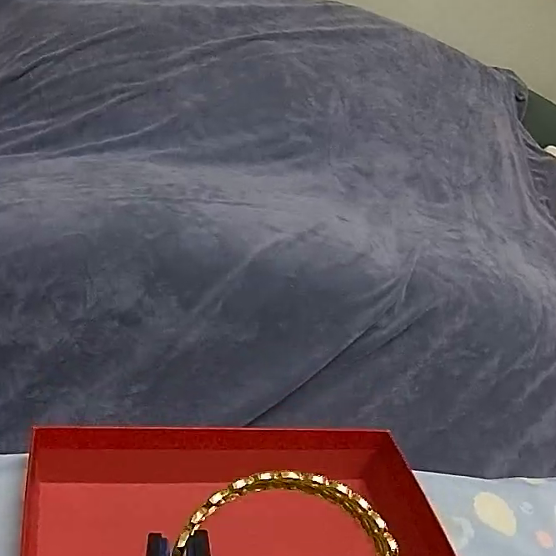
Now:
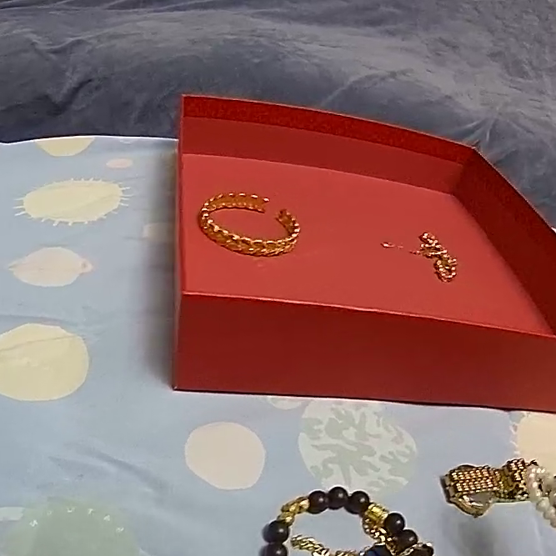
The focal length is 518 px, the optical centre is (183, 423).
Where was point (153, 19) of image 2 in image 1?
[43, 175]
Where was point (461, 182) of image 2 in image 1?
[367, 468]
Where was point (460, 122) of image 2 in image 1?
[374, 285]
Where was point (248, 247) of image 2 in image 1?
out of view
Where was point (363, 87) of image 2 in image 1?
[267, 259]
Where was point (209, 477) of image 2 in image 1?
out of view
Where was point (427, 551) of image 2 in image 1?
out of view
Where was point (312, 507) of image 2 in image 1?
out of view
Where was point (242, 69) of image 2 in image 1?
[134, 249]
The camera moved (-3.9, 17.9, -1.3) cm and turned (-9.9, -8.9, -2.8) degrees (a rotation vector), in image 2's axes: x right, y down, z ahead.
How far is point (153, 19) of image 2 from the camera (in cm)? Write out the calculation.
Same point in image 1: (43, 175)
Lens distortion: too large to triangulate
Estimated depth ≈ 71.6 cm
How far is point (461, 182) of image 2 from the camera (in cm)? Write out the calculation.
Same point in image 1: (367, 468)
Lens distortion: too large to triangulate
Estimated depth ≈ 35.0 cm
